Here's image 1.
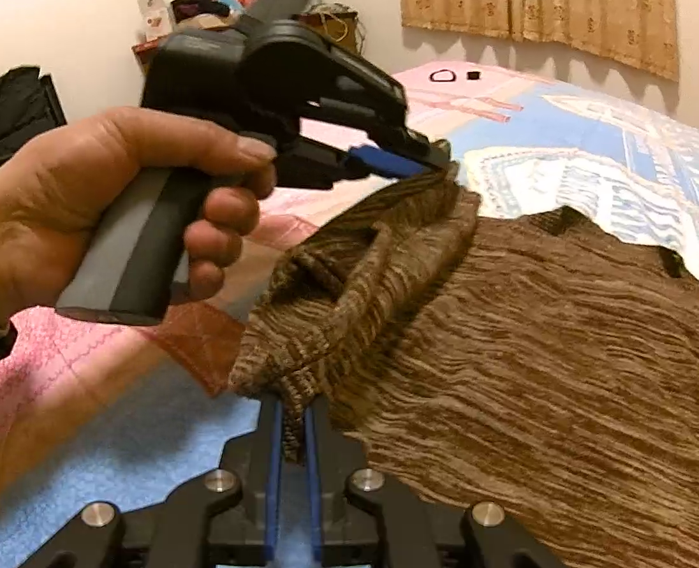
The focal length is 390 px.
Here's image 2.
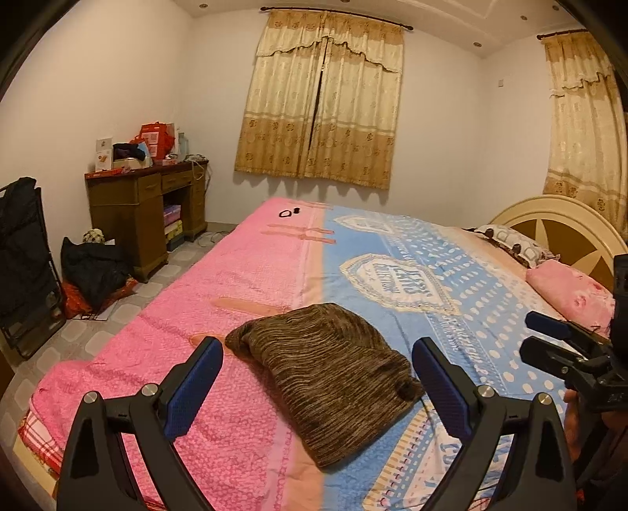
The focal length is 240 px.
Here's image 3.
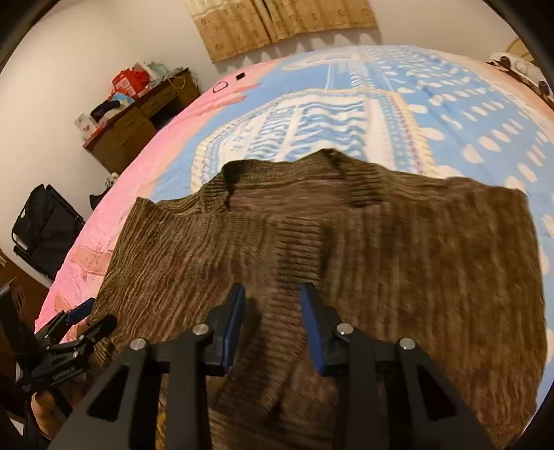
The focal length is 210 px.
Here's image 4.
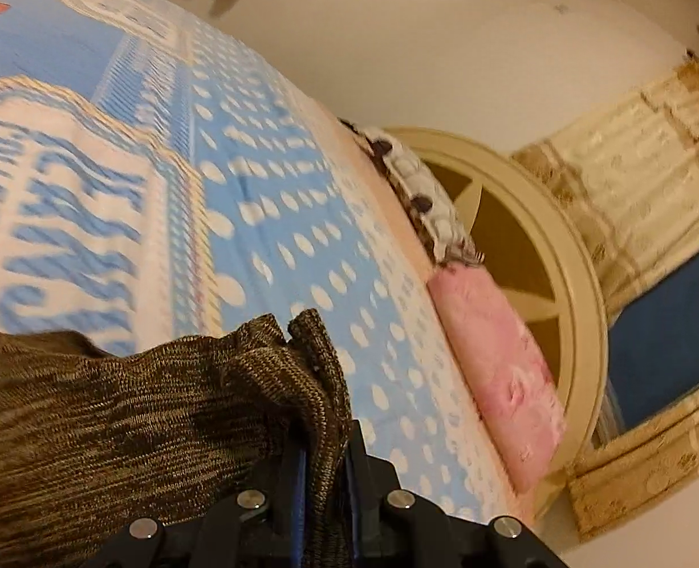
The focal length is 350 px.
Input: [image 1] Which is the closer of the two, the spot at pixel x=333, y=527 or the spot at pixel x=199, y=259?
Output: spot at pixel x=333, y=527
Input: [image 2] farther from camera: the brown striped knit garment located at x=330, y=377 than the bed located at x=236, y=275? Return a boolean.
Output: false
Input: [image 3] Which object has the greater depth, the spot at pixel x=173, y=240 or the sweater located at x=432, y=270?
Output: spot at pixel x=173, y=240
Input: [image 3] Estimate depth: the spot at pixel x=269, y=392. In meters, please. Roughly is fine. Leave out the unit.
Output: 0.09
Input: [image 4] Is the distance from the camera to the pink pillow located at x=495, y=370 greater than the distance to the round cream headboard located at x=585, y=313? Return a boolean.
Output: false
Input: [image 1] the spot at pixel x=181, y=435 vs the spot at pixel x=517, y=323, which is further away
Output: spot at pixel x=517, y=323
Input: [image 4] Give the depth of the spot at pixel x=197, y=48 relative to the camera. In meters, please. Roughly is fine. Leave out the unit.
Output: 0.55
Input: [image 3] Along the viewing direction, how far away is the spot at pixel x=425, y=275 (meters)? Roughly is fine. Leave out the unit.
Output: 0.10
